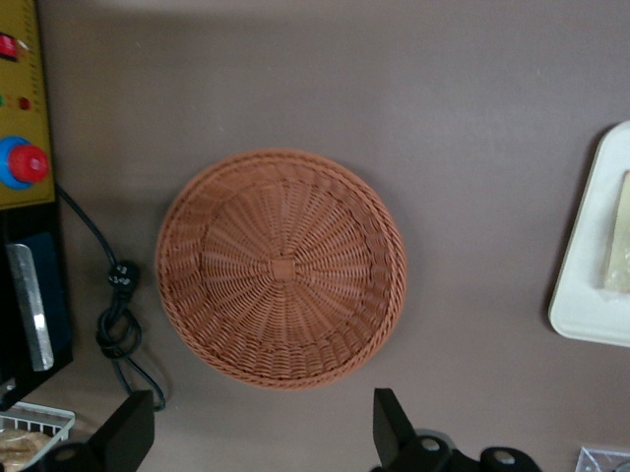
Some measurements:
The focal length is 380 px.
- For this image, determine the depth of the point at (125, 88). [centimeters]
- approximately 46.1 cm
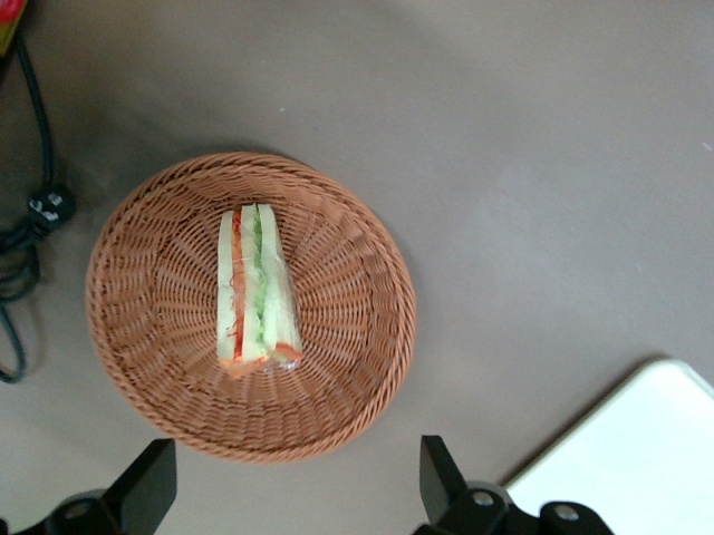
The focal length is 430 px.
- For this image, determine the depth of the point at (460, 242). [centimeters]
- approximately 41.3 cm
